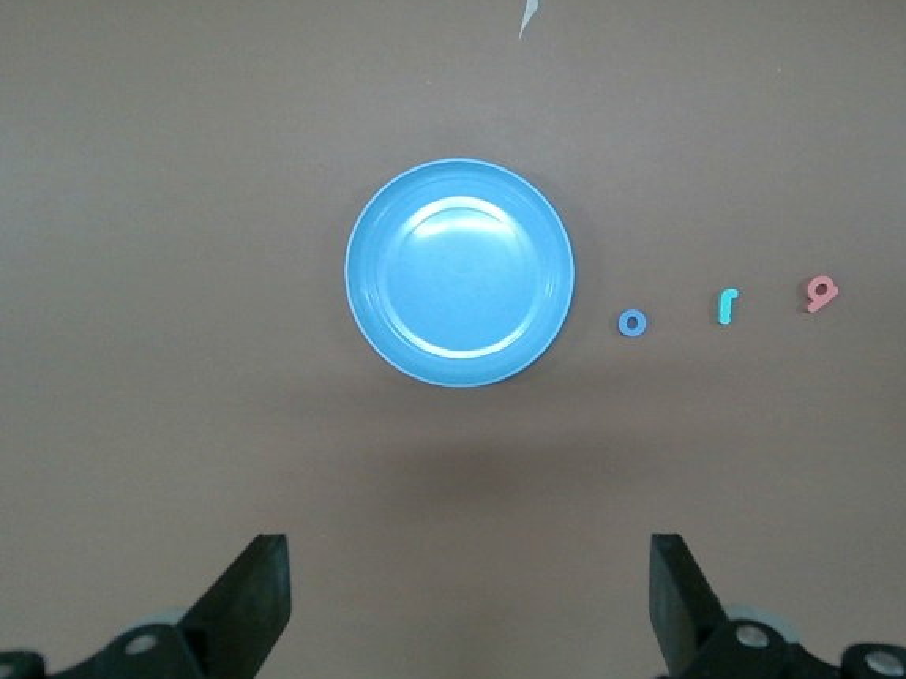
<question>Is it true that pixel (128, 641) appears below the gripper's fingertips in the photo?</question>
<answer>yes</answer>
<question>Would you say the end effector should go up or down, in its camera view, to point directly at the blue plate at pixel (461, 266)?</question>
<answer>up</answer>
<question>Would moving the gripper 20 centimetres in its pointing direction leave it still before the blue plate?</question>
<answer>yes</answer>
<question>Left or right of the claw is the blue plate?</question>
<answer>left</answer>
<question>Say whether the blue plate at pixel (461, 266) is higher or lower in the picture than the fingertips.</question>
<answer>higher</answer>
